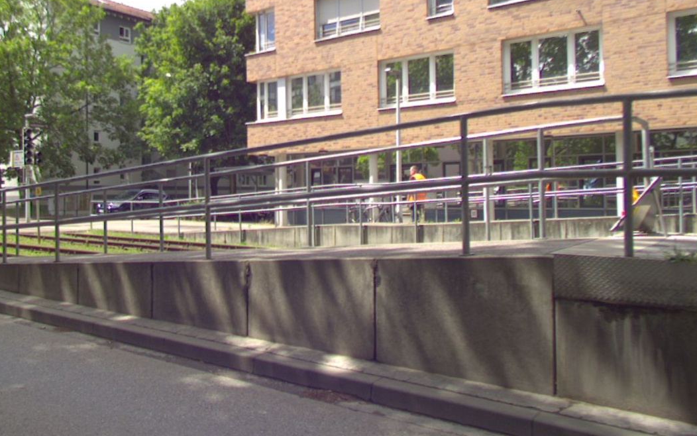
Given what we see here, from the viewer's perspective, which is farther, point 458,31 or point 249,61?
point 249,61

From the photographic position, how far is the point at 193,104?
28545mm

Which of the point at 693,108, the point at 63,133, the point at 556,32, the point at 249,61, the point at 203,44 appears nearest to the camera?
the point at 693,108

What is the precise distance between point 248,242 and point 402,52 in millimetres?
9194

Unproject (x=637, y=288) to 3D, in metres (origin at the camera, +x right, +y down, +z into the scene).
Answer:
(1.51, 0.36, 3.92)

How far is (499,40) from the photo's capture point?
21.0 metres

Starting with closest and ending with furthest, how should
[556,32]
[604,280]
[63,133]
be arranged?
[604,280] < [556,32] < [63,133]

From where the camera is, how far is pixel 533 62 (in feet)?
68.3

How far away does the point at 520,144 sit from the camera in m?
21.8

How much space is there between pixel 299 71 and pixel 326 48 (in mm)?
1415

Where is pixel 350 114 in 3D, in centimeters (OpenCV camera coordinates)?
(3, -358, 2384)

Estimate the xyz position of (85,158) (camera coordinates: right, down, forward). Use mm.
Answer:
(-16639, -3607, 39700)

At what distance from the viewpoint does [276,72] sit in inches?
1004

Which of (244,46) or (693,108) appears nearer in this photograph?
(693,108)

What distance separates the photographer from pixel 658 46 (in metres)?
18.9

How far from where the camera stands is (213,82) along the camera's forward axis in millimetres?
27952

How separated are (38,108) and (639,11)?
32.1 meters

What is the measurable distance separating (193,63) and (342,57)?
8.22m

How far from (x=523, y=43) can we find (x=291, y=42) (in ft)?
28.0

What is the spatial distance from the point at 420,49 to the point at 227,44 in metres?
9.64

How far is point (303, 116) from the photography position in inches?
994

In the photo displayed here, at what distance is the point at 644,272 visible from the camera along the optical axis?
394cm
